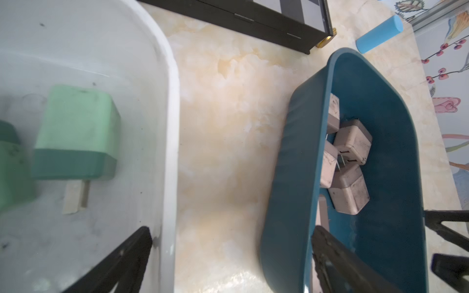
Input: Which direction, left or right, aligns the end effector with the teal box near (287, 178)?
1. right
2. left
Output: 1
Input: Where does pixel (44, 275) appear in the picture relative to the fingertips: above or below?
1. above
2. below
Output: 2
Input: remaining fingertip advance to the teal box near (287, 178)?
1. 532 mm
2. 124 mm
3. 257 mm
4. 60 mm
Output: 4
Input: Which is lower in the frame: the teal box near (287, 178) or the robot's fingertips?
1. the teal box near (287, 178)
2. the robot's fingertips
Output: 2
